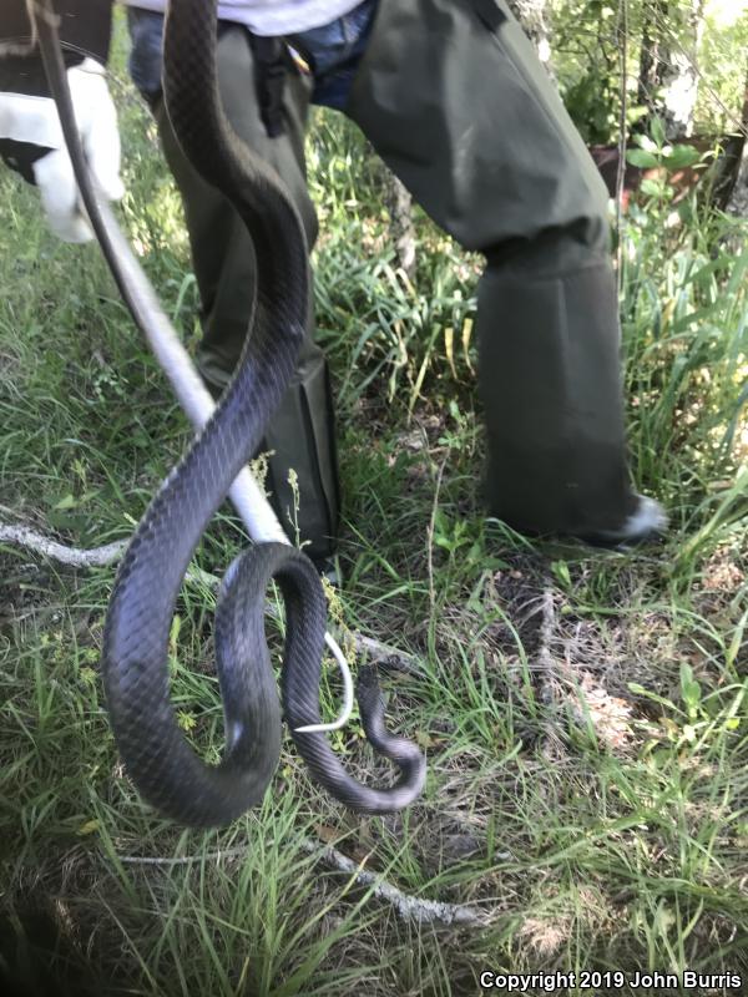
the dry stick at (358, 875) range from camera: 1.24 metres.
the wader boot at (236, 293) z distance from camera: 1.39 metres.
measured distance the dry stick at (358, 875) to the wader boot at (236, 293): 0.79 metres.
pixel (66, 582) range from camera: 1.61 metres.
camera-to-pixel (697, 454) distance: 1.58 metres.
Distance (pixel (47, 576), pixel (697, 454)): 1.07 metres.
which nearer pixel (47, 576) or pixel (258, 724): Pixel (258, 724).
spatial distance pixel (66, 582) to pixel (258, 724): 0.89 metres.
